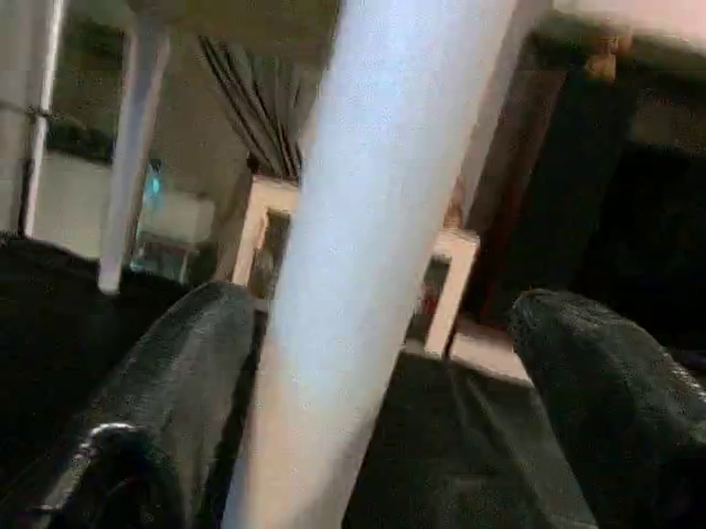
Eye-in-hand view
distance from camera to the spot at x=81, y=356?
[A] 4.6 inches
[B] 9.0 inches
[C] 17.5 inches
[C]
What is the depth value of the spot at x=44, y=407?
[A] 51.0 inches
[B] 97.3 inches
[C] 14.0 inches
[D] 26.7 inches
[C]
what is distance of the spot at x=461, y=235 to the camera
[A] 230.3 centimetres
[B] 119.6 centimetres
[B]
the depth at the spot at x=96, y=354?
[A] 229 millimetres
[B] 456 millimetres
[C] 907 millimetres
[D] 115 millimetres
[B]
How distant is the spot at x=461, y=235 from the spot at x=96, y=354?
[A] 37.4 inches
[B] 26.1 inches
[A]
